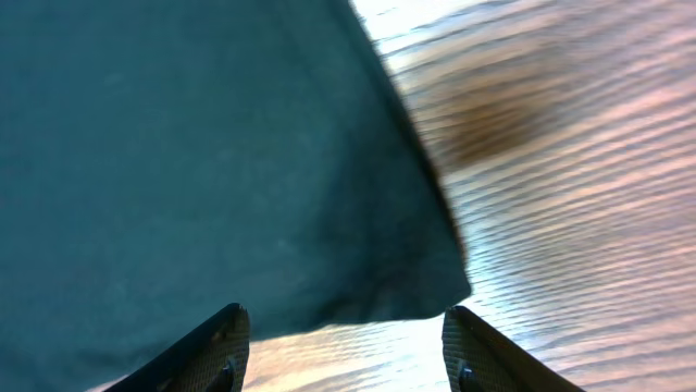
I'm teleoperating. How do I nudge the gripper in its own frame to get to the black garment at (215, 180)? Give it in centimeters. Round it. 6 centimetres left, then 1 centimetre up, then 7 centimetres forward.
